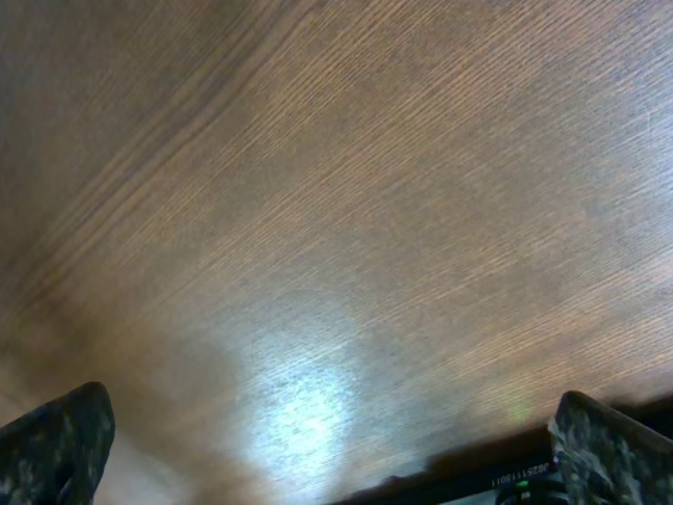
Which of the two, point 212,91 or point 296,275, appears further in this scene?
point 296,275

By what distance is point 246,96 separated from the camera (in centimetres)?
27.8

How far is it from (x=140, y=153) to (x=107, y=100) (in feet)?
0.133

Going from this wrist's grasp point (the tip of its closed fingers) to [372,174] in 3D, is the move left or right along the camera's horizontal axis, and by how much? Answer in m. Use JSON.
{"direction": "right", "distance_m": 0.022}

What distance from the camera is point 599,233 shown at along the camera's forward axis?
0.254 meters

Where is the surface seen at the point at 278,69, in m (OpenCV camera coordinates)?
(-0.034, -0.107, 0.265)

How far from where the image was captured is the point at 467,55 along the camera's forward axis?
23.4 centimetres

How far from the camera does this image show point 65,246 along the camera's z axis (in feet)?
1.253

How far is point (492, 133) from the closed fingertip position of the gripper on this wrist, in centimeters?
20.1

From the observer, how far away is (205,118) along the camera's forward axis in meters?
0.292

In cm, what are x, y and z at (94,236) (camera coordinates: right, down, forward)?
(-19.6, -1.3, 36.7)

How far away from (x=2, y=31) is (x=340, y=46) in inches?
9.50

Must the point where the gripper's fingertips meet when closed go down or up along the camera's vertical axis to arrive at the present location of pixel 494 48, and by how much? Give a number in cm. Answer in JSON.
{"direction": "up", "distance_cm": 13.8}

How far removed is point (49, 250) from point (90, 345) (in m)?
0.100

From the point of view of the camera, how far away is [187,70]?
0.282m

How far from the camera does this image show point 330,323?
33.6 centimetres

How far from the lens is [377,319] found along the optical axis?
0.322 metres

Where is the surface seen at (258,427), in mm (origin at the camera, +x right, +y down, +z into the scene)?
(-70, 158, 412)

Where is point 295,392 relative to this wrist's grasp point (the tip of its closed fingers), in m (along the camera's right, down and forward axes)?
(-0.034, 0.081, 0.283)

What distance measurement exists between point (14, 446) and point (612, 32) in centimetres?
26.6

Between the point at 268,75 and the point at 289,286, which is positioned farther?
the point at 289,286

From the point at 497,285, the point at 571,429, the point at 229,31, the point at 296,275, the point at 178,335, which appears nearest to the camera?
the point at 571,429

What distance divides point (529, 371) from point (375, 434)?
0.452 ft

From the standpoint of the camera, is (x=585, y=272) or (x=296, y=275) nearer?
(x=585, y=272)

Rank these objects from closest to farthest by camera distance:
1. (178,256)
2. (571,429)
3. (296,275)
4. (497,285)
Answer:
(571,429) < (497,285) < (296,275) < (178,256)

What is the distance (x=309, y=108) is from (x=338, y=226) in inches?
3.00

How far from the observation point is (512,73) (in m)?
0.232
